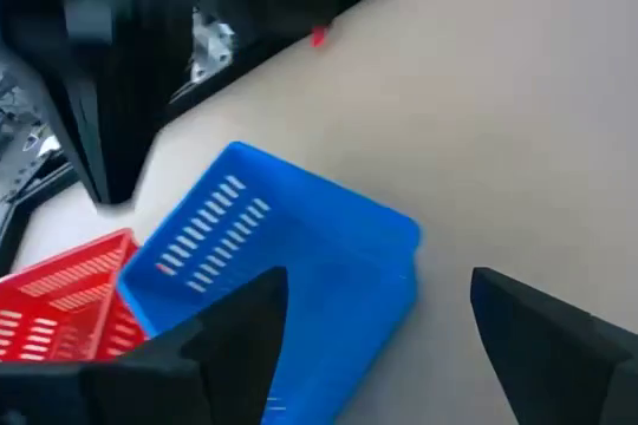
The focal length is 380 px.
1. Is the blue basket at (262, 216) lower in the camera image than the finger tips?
No.
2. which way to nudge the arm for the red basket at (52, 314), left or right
Left.
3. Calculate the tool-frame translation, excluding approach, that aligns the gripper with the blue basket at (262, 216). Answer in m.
Left by 0.069 m, down by 0.037 m.
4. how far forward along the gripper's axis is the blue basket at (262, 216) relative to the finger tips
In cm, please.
15.7 cm.
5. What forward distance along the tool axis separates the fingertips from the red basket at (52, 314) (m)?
0.167 m.
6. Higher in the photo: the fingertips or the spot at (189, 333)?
The fingertips.
